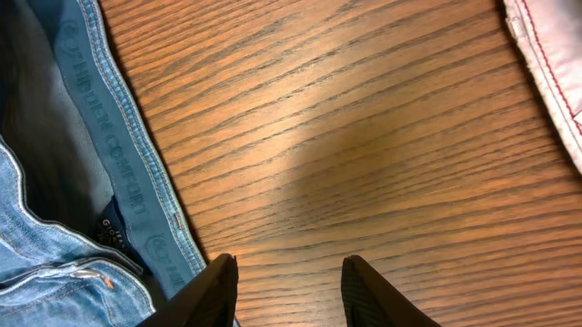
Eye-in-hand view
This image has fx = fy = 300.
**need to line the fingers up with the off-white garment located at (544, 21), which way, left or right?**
right

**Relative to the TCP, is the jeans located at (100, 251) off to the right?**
no

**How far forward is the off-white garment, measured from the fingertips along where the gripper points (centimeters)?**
8.0 cm

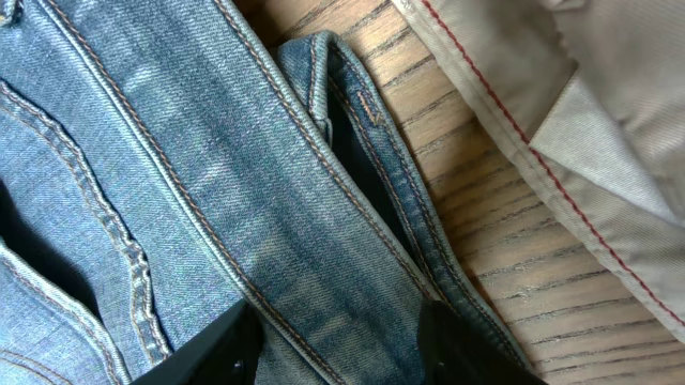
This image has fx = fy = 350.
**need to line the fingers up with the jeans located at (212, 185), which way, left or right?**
left

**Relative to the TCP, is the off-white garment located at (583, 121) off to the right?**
yes

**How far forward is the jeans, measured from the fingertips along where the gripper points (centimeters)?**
1.0 cm

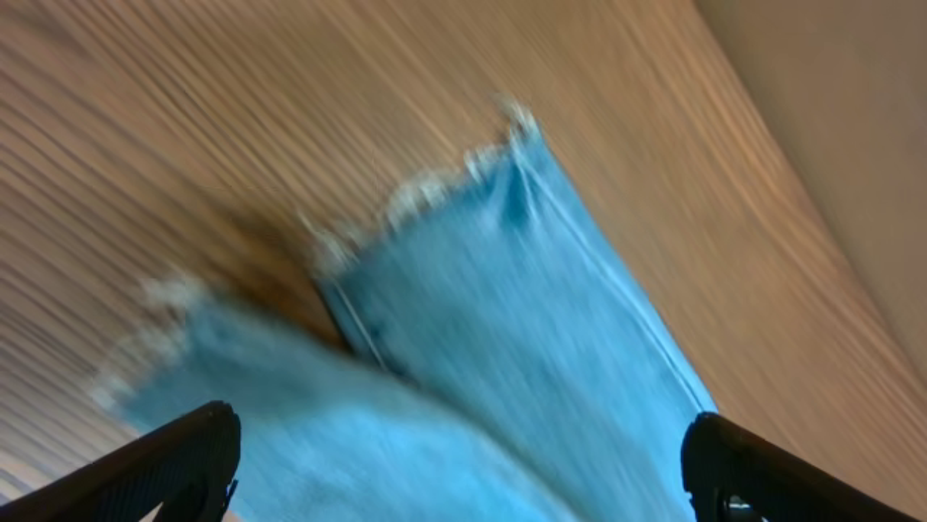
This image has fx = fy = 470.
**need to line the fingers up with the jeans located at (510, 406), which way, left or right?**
right

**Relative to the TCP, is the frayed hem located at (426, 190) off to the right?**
no

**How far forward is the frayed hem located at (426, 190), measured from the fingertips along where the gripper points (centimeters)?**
14.3 cm

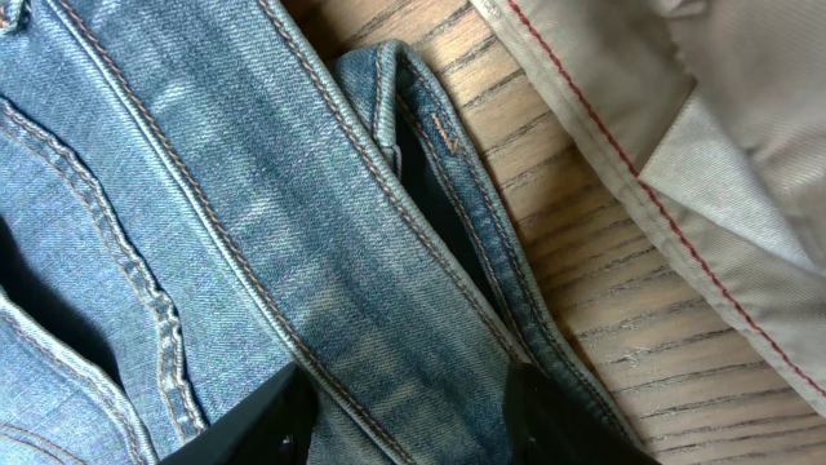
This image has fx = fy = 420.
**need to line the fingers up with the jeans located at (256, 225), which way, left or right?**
left

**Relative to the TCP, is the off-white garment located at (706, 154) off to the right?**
yes

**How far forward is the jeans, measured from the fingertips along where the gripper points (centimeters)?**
1.0 cm

